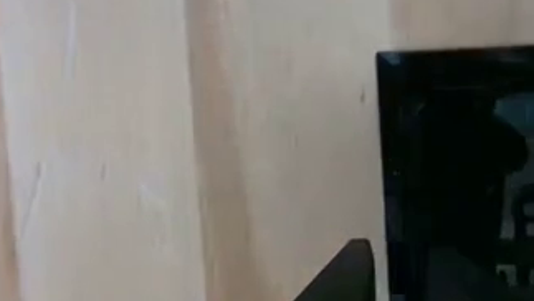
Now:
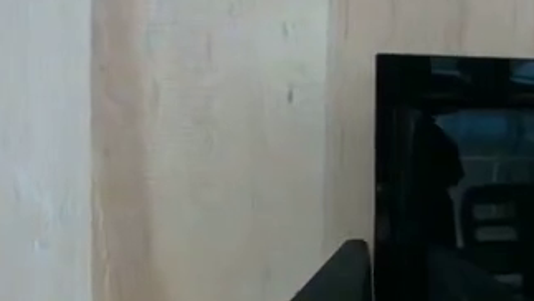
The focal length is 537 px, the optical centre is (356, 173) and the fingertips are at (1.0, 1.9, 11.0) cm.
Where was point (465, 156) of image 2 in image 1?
[530, 140]
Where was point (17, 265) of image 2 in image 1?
[143, 262]
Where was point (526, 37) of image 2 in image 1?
out of view
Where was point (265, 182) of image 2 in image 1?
[343, 177]
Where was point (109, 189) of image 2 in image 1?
[213, 193]
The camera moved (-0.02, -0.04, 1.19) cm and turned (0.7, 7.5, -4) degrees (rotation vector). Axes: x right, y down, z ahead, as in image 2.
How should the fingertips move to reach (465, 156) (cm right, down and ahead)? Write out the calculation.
In image 1: (530, 140)
Lens distortion: small
With the camera's turn undone = (530, 140) rotated by (-0.7, -7.5, 4) degrees = (457, 157)
Disparity in x = 457 - 465 = -8 px, too small to triangulate
Estimated depth: about 10.3 cm
Right of the camera = (x - centre x) * depth / focal length = (465 - 356) * 10.3 / 537 = 2.1 cm
Down from the camera = (y - centre y) * depth / focal length = (156 - 173) * 10.3 / 537 = -0.3 cm
Offset = (right, down, depth) - fingertips = (2.1, -0.3, 10.3) - (1.0, 1.9, 11.0) = (1.1, -2.2, -0.7) cm
Between the fingers? no
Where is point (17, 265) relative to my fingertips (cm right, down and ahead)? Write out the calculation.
In image 1: (143, 262)
Lens distortion: small
With the camera's turn undone = (143, 262) rotated by (-0.7, -7.5, 4) degrees = (50, 256)
Disparity in x = 50 - 17 = 33 px
Pixels from centre = 50 - 356 = -306 px
Depth = (focal length * move right - pixels from centre * move ahead) / disparity = (537 * (-0.02) - (-306) * 1.19) / 33 = (-10.74 - (-364.14)) / 33 = 353.4 / 33 = 10.7 cm
Right of the camera = (x - centre x) * depth / focal length = (17 - 356) * 10.7 / 537 = -6.8 cm
Down from the camera = (y - centre y) * depth / focal length = (265 - 173) * 10.7 / 537 = 1.8 cm
Offset = (right, down, depth) - fingertips = (-6.8, 1.8, 10.7) - (1.0, 1.9, 11.0) = (-7.8, -0.1, -0.3) cm
Between the fingers? no
